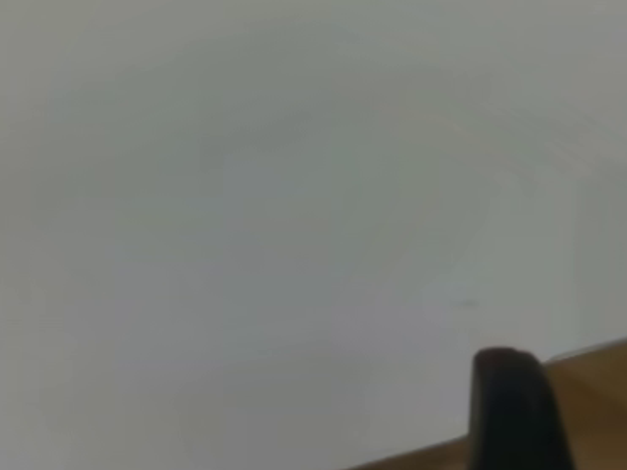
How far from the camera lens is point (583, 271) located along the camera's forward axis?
488 millimetres

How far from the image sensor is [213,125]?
513 millimetres

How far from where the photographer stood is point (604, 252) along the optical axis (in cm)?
49.0

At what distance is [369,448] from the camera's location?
1.545 feet

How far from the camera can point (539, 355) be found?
479 mm

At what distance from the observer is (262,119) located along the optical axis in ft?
1.683

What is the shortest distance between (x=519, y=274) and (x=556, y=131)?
2.98 inches

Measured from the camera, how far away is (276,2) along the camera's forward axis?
0.528 m

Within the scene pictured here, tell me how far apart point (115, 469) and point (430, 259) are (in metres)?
0.172

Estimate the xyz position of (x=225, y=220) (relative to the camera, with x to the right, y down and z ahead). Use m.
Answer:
(-0.042, -0.007, 0.501)

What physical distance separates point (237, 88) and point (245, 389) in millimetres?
149

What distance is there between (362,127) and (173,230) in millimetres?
105

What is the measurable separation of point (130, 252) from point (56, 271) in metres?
0.036

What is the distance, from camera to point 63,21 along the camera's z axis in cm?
53.0

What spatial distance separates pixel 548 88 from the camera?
51.1cm

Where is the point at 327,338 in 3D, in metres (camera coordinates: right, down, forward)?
(0.006, 0.048, 0.484)

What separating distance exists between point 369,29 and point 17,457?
0.264m

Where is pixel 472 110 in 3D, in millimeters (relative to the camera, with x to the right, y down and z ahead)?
(79, -62, 510)
